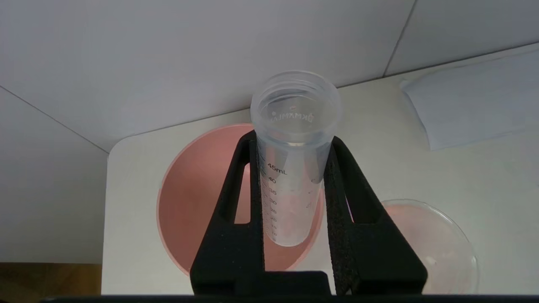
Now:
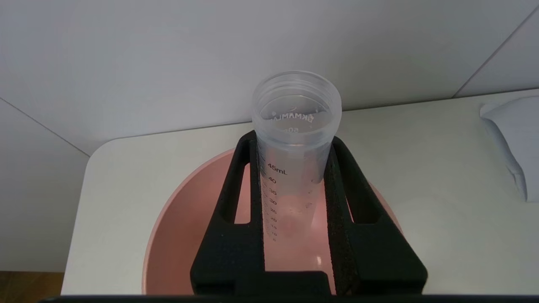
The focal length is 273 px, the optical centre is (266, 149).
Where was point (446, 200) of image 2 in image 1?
[372, 156]
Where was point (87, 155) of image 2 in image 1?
[106, 151]
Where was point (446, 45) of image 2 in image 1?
[356, 42]
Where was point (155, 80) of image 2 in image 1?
[149, 91]
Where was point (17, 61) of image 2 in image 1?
[58, 90]
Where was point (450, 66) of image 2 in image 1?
[367, 56]
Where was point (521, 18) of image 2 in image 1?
[402, 19]
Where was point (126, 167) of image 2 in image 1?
[136, 157]
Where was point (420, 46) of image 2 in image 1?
[335, 45]
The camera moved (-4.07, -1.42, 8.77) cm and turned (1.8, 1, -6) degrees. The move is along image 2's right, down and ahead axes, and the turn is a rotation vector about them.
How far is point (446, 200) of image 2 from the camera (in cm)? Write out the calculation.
Match in image 1: (372, 156)
Lens distortion: small
Corrected for the turn = (372, 156) rotated by (-1.8, -1, 6) degrees = (365, 175)
Disparity in x = 365 − 446 = -81 px
Pixels from centre = 365 − 266 = 99 px
Depth = (focal length × move right − pixels from centre × move ahead) ÷ disparity = (273 × (-4.07) − 99 × 8.77) ÷ (-81) = (-1111.11 − 868.23) ÷ (-81) = -1979.34 ÷ (-81) = 24.4 cm
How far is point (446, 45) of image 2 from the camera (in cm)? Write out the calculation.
Match in image 1: (356, 42)
Lens distortion: small
Corrected for the turn = (356, 42) rotated by (-1.8, -1, 6) degrees = (360, 62)
Disparity in x = 360 − 446 = -86 px
Pixels from centre = 360 − 266 = 94 px
Depth = (focal length × move right − pixels from centre × move ahead) ÷ disparity = (273 × (-4.07) − 94 × 8.77) ÷ (-86) = (-1111.11 − 824.38) ÷ (-86) = -1935.49 ÷ (-86) = 22.5 cm
